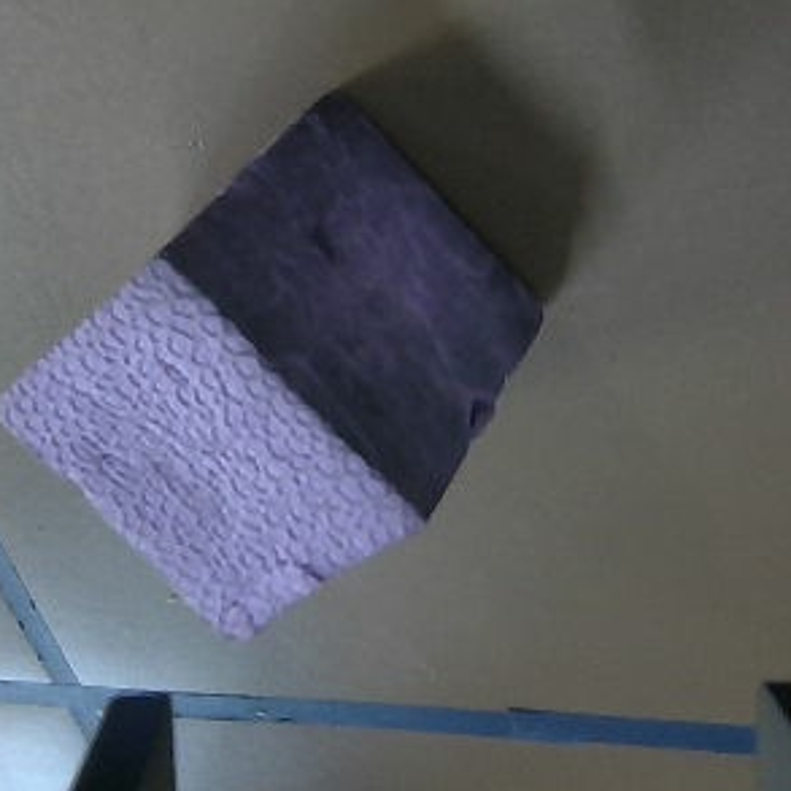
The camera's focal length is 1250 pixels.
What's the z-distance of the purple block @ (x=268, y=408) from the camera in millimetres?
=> 176
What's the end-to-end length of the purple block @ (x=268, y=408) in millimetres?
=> 79
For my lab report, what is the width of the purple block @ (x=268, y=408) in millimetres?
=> 52
